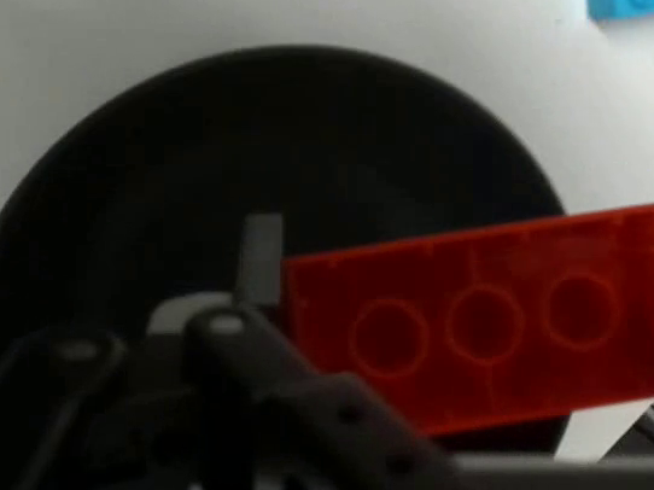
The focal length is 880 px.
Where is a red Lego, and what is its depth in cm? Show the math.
Position in the image: (486, 327)
Edge pixels: (469, 230), (499, 426)
Apparent size = √((499 - 469)² + (426 - 230)²) = 198 px
Physical size ≈ 3.4 cm
Depth = focal length · physical size / apparent size = 880 · 3.4 / 198 = 15.1 cm
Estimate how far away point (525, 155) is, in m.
0.242
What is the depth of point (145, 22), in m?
0.271
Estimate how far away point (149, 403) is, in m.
0.113
